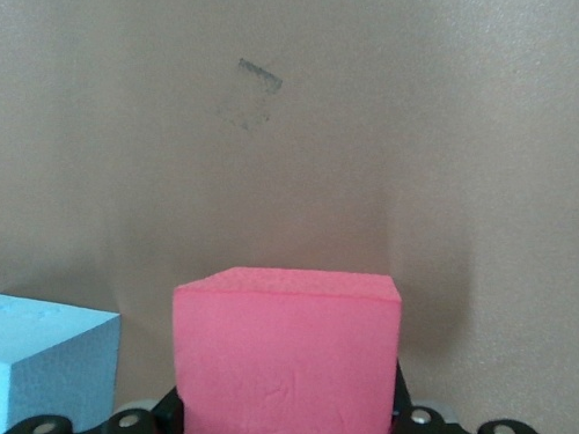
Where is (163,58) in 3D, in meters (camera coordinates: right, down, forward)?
(-0.051, -0.065, 0.188)

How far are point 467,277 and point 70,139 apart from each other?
0.172 meters

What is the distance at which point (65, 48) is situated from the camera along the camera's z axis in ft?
0.651

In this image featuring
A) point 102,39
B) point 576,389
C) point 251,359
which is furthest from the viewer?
point 102,39

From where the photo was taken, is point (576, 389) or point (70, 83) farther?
point (70, 83)

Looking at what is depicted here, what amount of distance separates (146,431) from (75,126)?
138 millimetres

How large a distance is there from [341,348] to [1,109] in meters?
0.186

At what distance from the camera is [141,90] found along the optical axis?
0.624 feet

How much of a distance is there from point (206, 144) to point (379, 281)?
0.089 meters

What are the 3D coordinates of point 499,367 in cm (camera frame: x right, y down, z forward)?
(7.7, 5.5, 15.8)

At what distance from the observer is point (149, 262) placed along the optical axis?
0.627 ft

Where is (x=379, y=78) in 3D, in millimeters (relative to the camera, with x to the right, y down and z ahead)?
(34, -52, 167)

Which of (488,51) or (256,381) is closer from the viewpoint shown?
(256,381)

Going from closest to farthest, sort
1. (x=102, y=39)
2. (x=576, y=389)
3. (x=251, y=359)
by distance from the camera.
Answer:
(x=251, y=359) < (x=576, y=389) < (x=102, y=39)

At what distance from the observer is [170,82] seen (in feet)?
0.614

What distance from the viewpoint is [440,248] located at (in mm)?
163

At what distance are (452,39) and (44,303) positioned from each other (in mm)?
197

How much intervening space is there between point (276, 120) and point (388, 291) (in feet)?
0.277

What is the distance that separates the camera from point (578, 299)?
0.151m

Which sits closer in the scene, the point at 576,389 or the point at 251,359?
the point at 251,359

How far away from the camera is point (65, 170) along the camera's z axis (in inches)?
7.85

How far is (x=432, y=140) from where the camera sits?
0.533 feet

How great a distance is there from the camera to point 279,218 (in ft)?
0.582
